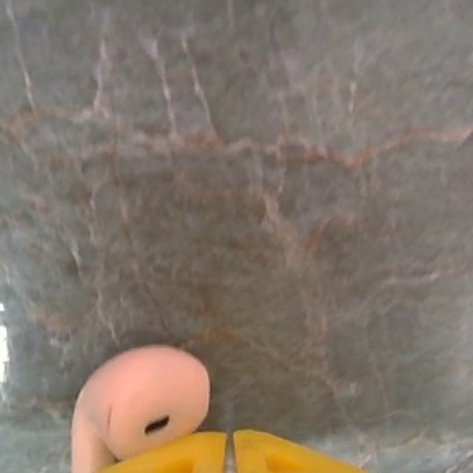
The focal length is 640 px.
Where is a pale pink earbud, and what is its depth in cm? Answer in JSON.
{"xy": [145, 399], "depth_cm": 8.8}
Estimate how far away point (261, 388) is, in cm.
9.6
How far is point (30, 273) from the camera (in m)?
0.086
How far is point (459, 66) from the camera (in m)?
0.082
